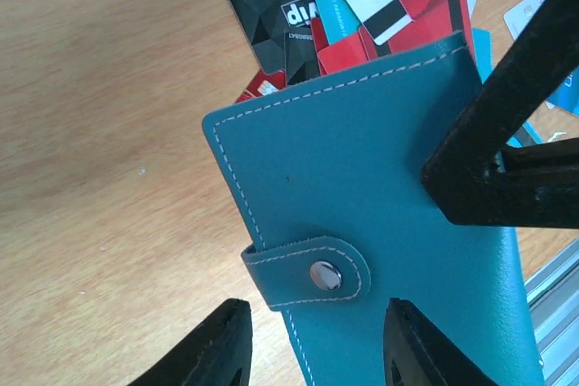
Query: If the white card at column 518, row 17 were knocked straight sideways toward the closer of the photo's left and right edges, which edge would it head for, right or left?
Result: right
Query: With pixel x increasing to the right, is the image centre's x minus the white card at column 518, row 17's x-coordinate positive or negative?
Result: negative
